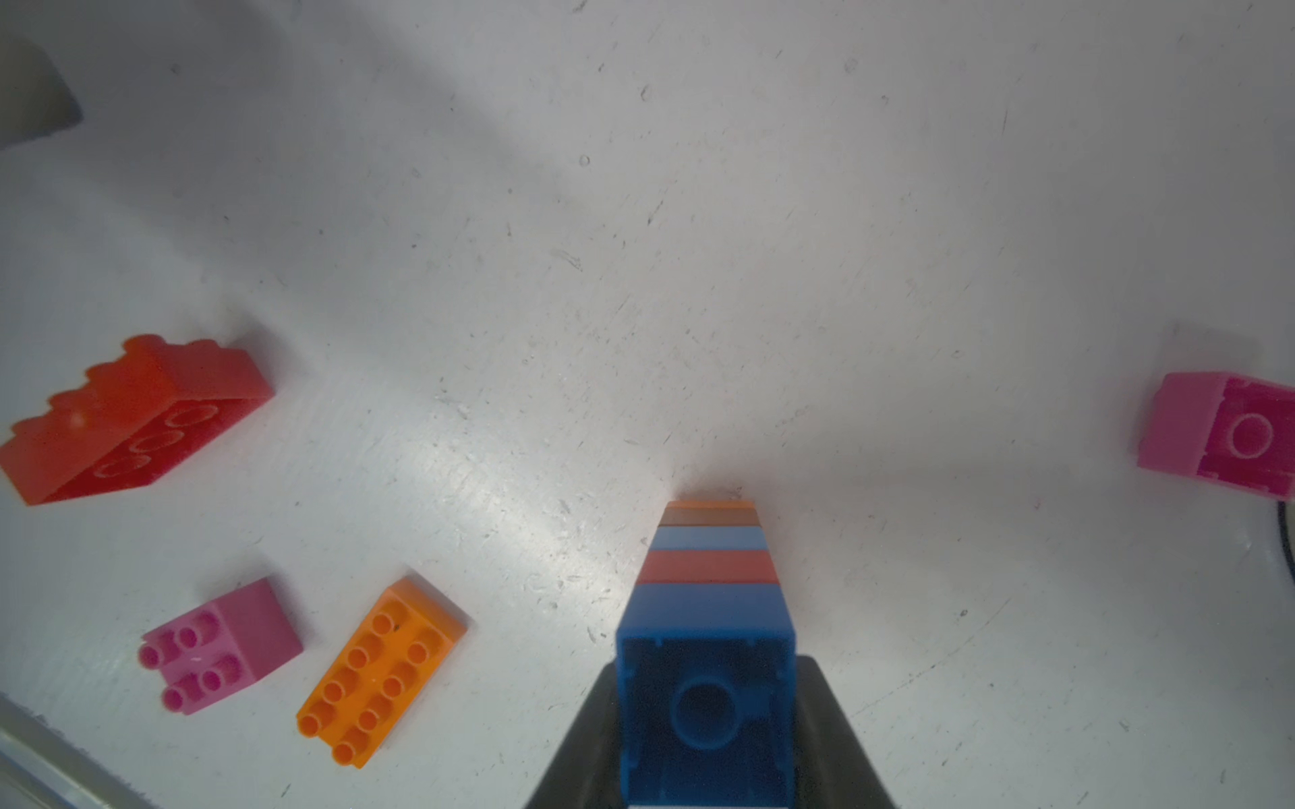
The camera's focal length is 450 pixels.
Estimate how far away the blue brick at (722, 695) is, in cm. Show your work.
Actual size ≈ 2.9 cm
Opposite edges: (618, 695), (794, 695)
Size in the image = 794 - 618 = 176 px
Distance from the camera = focal length × actual size / size in the image = 450 × 2.9 / 176 = 7.4 cm
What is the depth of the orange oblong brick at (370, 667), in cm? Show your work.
Actual size ≈ 2.9 cm
Opposite edges: (344, 648), (413, 700)
Size in the image = √((413 - 344)² + (700 - 648)²) = 86 px
Distance from the camera = focal length × actual size / size in the image = 450 × 2.9 / 86 = 15.2 cm
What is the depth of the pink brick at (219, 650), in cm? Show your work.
Actual size ≈ 2.9 cm
Opposite edges: (198, 608), (239, 690)
Size in the image = √((239 - 198)² + (690 - 608)²) = 92 px
Distance from the camera = focal length × actual size / size in the image = 450 × 2.9 / 92 = 14.2 cm
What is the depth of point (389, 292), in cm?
15.4
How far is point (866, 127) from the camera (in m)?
0.14
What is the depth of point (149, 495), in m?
0.16
